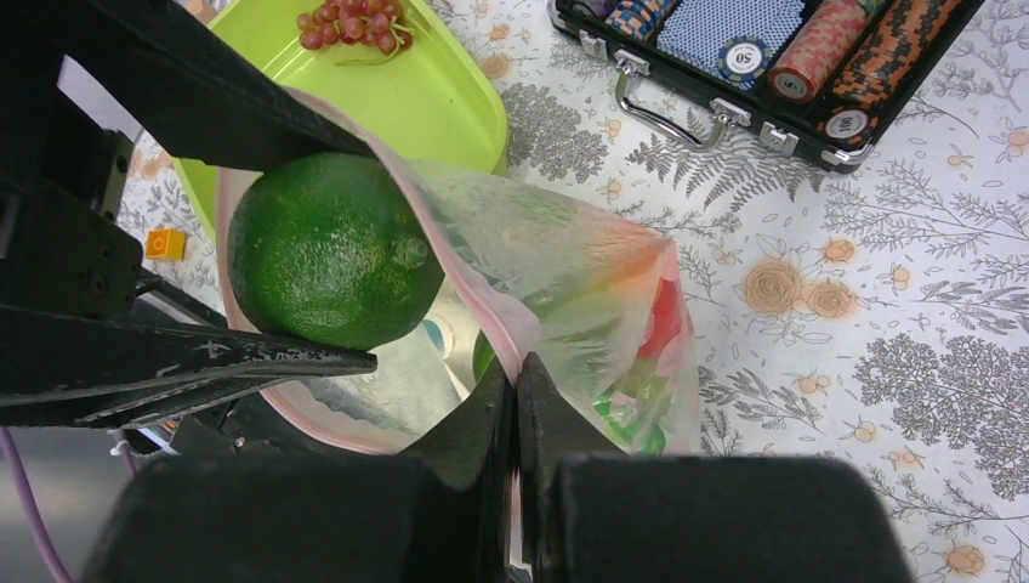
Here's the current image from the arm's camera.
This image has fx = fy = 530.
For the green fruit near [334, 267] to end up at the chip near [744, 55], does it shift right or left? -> right
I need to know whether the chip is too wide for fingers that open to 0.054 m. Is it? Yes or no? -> no
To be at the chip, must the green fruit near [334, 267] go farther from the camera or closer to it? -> farther
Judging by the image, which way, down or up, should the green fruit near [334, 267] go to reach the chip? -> up
